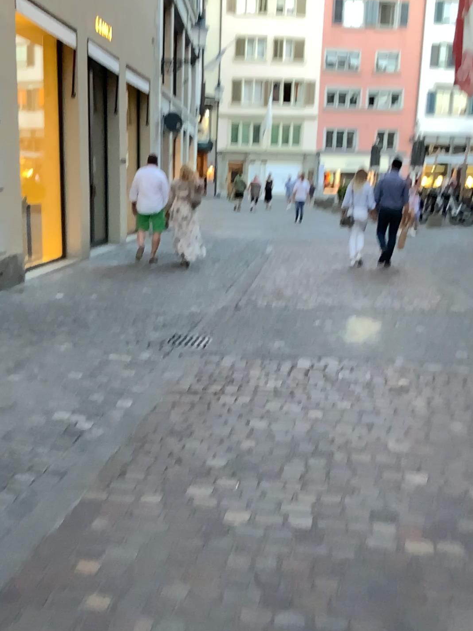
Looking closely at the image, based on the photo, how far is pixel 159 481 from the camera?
3.12 meters

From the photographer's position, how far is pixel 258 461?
3.36 metres

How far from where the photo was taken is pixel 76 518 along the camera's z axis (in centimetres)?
275

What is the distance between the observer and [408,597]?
228 centimetres

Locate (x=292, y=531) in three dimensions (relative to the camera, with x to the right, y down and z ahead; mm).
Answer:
(211, 821, 2690)

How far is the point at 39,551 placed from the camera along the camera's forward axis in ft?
8.16

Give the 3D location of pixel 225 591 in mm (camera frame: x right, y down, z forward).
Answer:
(-35, 884, 2254)

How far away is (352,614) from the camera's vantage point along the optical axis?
7.13 feet

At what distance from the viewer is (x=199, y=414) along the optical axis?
407 cm

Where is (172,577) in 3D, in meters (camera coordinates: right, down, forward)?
(-0.21, 0.87, 2.33)

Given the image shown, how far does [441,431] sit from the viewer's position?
12.1 feet

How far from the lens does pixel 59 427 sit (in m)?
3.84
